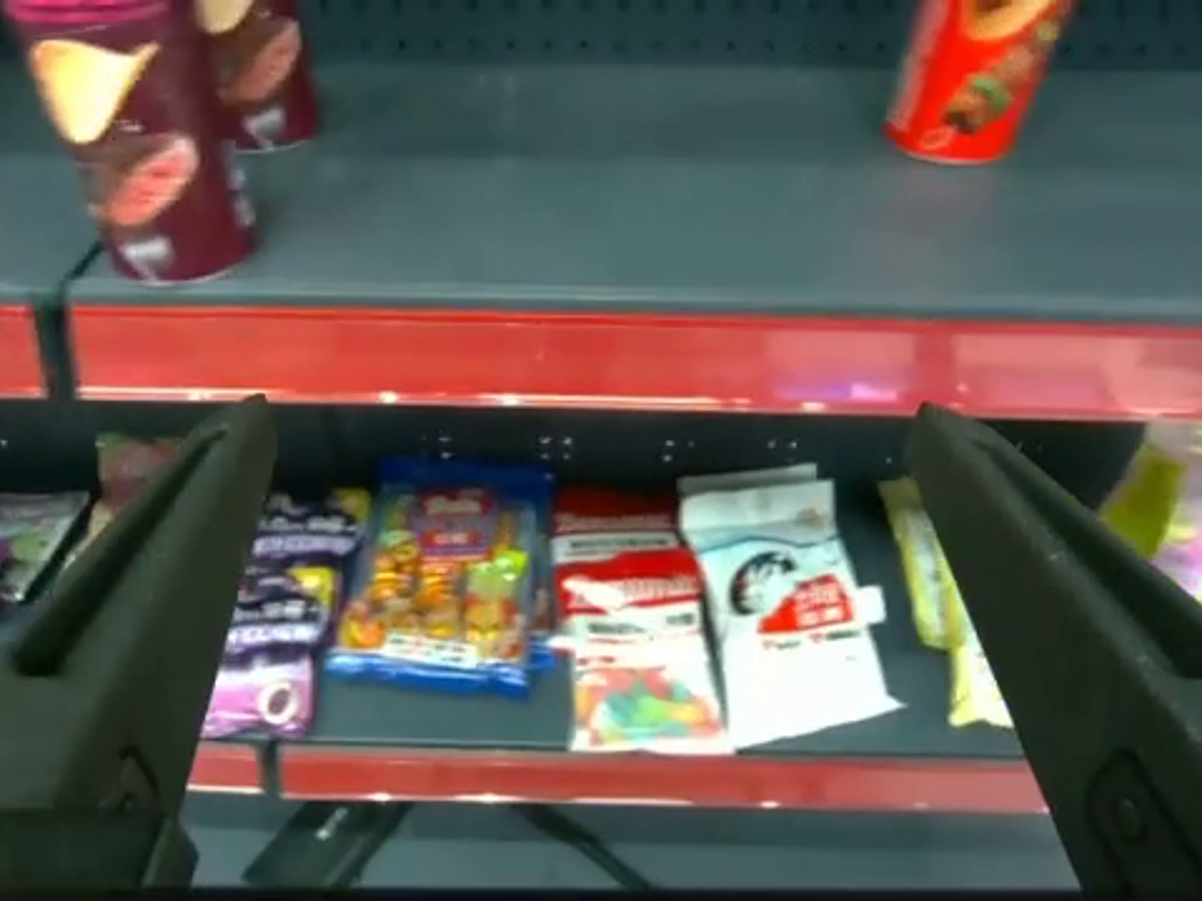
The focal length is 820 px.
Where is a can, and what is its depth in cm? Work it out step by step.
Pixel: (982, 41)
Edge pixels: (907, 54), (1033, 90)
Span in pixels = sqrt((1033 - 907)^2 + (90 - 54)^2) = 131 px
True span ≈ 6.6 cm
Depth = focal length * true span / span in pixels = 820 * 6.6 / 131 = 41.3 cm
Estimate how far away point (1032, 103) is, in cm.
50.9
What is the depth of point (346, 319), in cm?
34.3
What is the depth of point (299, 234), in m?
0.38
